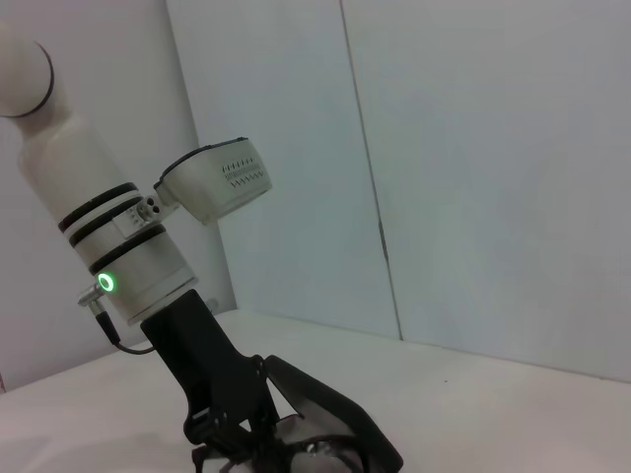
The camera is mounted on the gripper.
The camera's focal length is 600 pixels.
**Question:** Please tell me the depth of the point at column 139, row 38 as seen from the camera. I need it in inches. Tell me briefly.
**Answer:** Depth: 40.2 inches.

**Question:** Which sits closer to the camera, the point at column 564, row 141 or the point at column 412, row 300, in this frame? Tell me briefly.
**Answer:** That's the point at column 564, row 141.

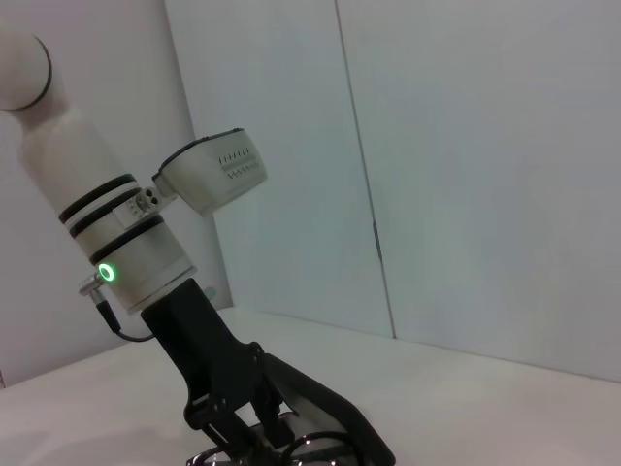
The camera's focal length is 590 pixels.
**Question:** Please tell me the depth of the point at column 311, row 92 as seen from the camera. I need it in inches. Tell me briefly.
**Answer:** Depth: 30.1 inches.

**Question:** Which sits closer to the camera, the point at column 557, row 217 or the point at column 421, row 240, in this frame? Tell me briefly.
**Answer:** That's the point at column 557, row 217.

